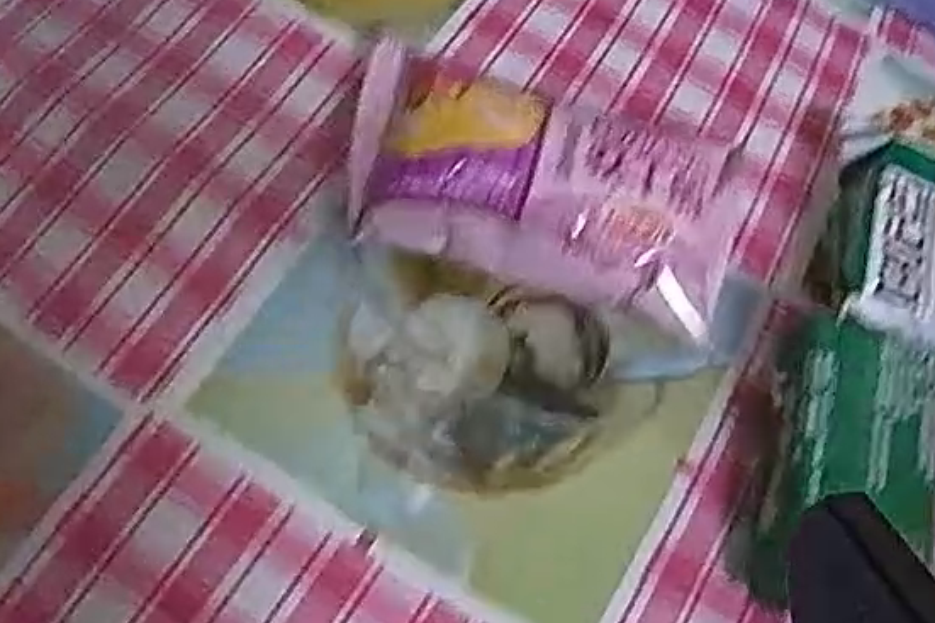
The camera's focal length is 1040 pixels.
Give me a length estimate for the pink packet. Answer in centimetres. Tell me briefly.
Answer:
Looks like 10.4 centimetres.
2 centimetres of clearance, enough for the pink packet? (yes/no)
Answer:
no
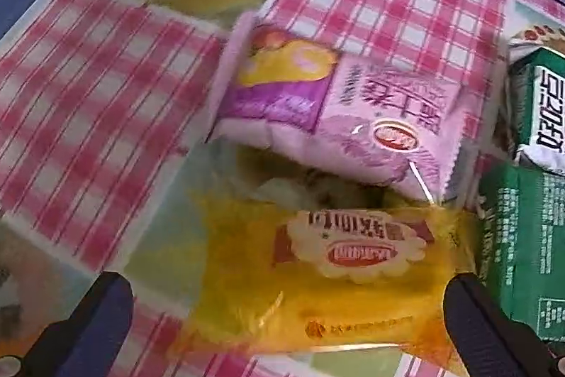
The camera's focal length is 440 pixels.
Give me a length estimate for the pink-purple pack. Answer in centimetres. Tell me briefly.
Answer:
Looks like 10.3 centimetres.
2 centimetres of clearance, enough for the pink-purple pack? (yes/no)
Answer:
no
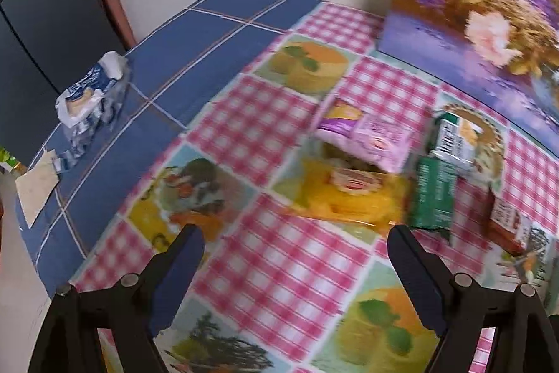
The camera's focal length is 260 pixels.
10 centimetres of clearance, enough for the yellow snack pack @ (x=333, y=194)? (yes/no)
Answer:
yes
